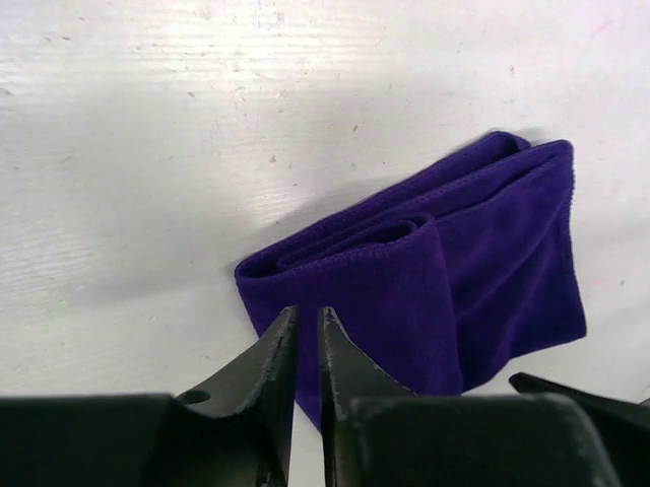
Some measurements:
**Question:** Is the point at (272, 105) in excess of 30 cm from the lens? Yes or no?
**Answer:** No

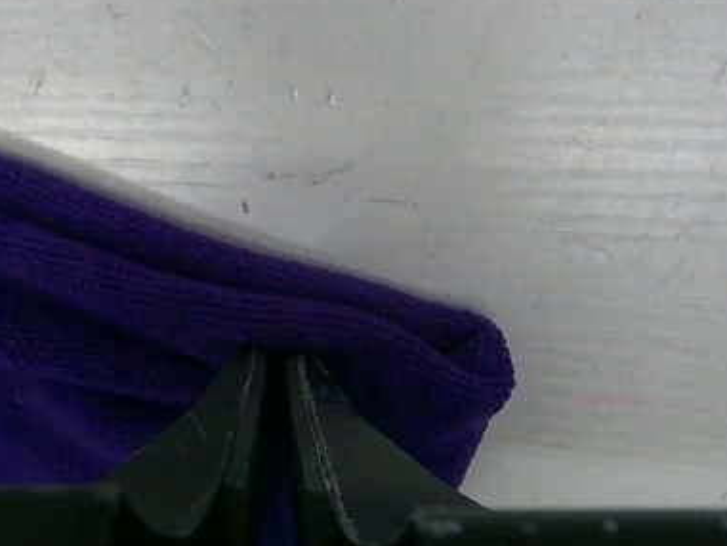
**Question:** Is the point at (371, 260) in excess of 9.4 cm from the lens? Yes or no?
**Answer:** Yes

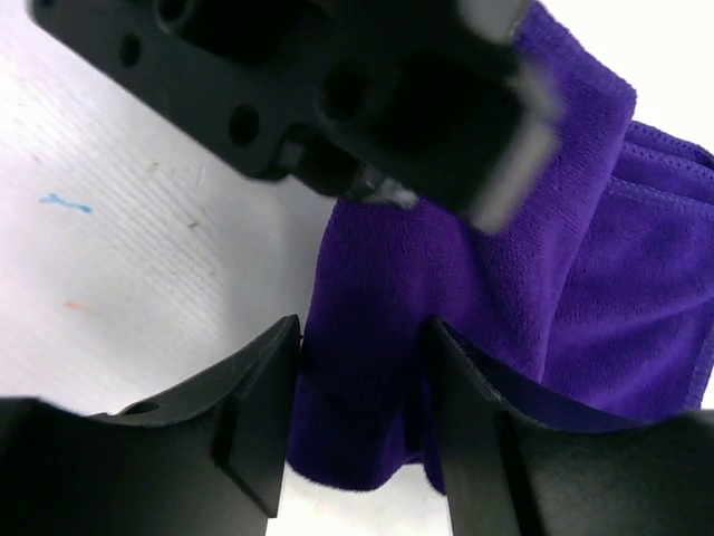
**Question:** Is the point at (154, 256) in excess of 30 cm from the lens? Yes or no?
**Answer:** No

